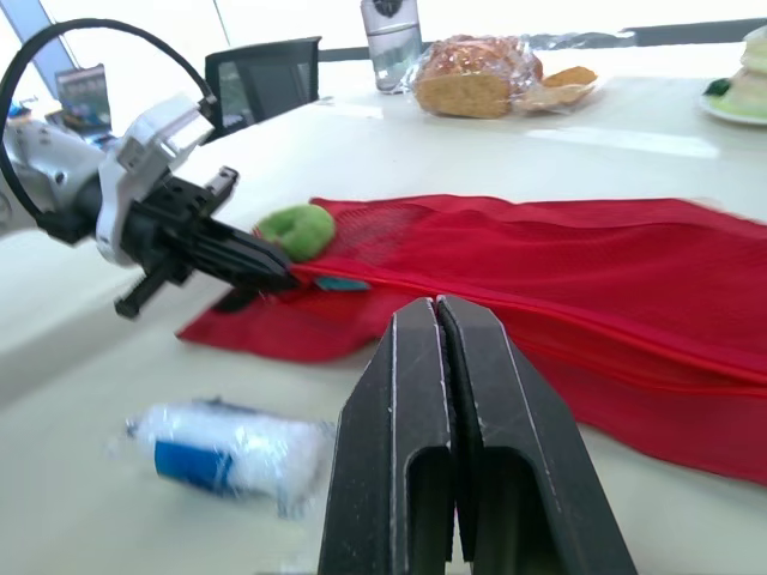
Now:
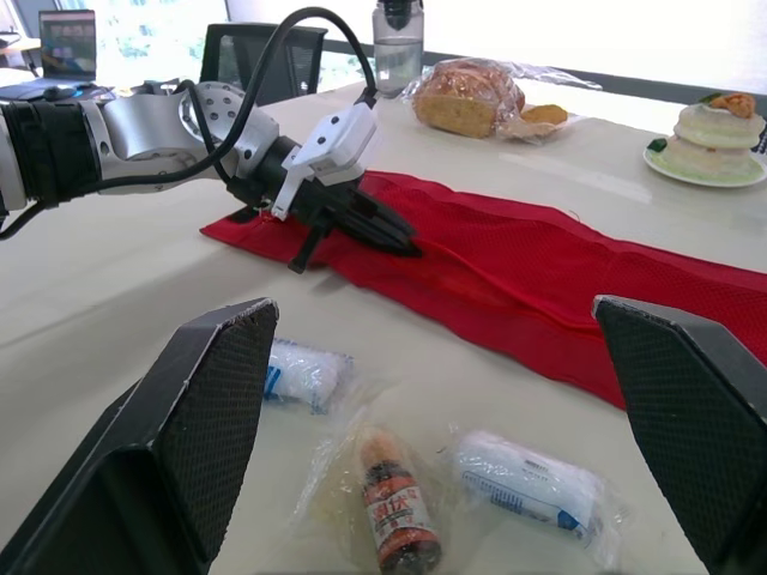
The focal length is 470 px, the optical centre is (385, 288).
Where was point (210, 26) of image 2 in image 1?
[208, 58]
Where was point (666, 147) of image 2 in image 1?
[732, 88]
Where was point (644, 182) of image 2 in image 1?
[705, 134]
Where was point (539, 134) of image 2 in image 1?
[566, 101]
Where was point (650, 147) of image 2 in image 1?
[708, 92]
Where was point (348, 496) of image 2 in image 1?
out of view
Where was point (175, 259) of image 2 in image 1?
hidden
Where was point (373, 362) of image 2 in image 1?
hidden
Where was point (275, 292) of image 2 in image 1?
hidden
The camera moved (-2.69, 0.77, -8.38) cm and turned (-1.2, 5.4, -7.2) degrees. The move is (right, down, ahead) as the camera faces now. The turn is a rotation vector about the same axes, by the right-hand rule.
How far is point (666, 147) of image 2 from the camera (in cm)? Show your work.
Match in image 1: (732, 88)
Lens distortion: small
Without the rotation = (732, 88) rotated by (1.2, -5.4, 7.2) degrees = (691, 130)
Parallax in x = 691 - 666 = 25 px
Pixels from centre = 691 - 385 = 306 px
Depth = (focal length * move right - pixels from centre * move ahead) / parallax = (470 * (-2.69) - 306 * (-8.38)) / 25 = (-1264.3 - (-2564.28)) / 25 = 1299.98 / 25 = 52.0 cm
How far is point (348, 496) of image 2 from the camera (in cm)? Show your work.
Match in image 1: out of view, so can't triangulate
Depth by eye ≈ 22.5 cm
